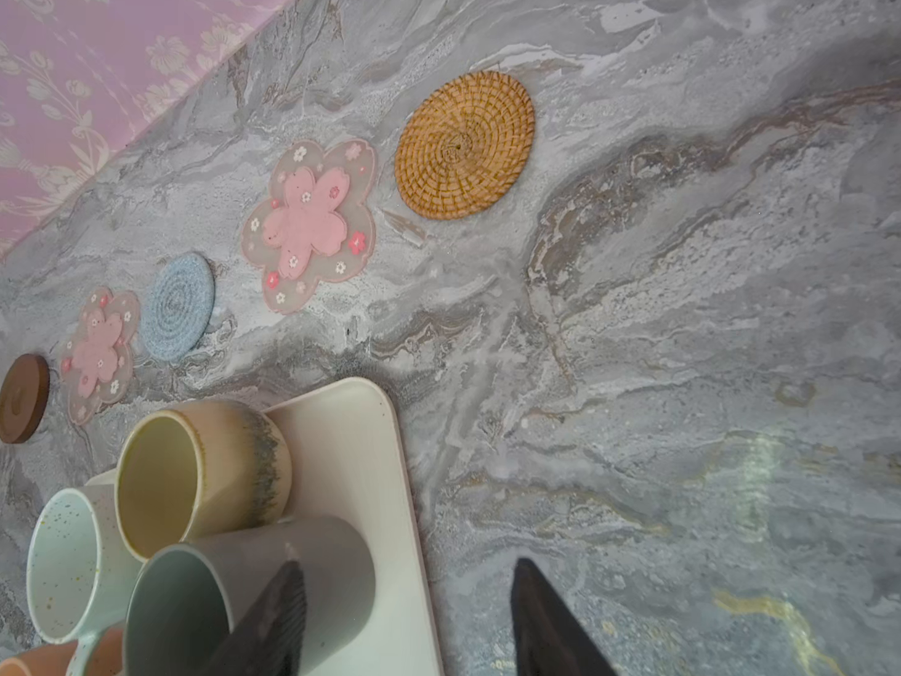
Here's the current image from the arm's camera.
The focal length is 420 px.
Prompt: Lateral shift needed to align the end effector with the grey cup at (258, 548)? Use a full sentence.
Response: The lateral move that lines the hand up with the grey cup at (258, 548) is 73 mm left.

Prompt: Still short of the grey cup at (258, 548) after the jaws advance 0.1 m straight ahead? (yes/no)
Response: No

